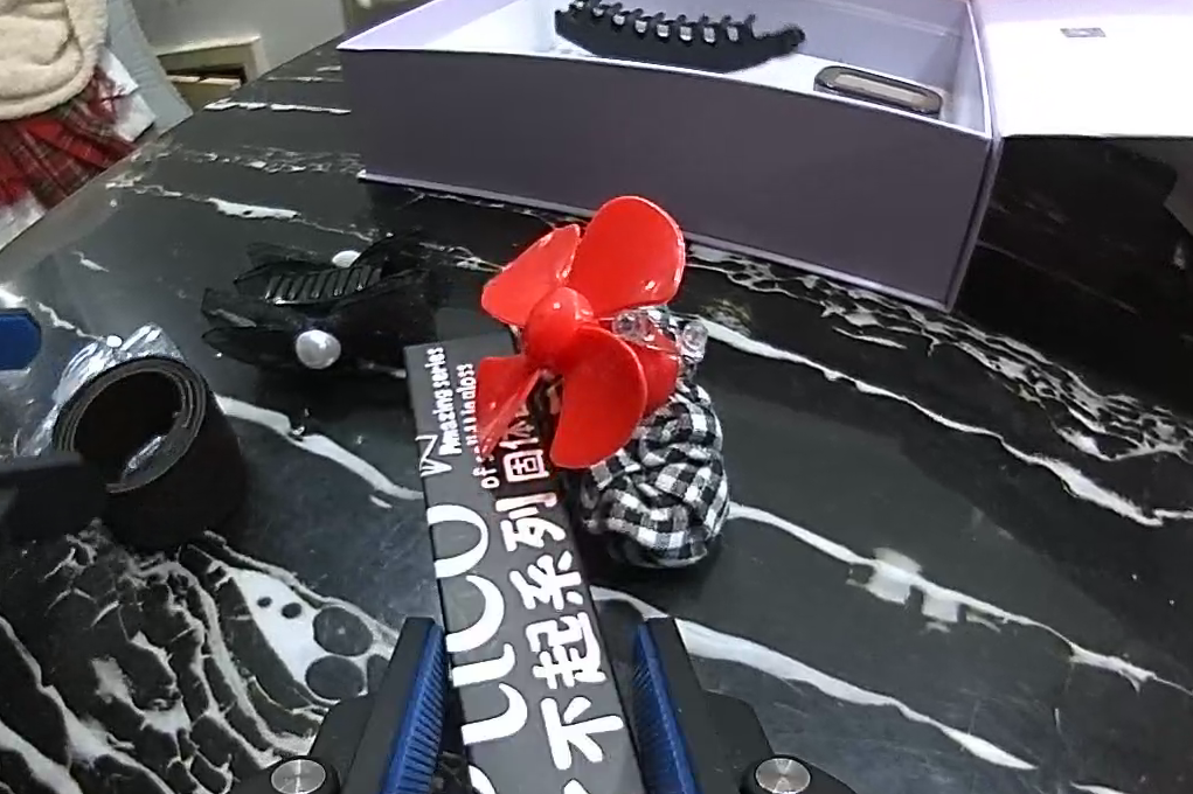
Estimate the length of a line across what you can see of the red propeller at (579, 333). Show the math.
Real size ≈ 4.4 cm
Endpoints: (573, 471), (584, 223)
Size in the image = sqrt((584 - 573)^2 + (471 - 223)^2) = 248 px
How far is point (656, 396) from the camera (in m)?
0.122
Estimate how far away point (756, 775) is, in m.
0.078
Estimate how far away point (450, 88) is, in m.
0.217
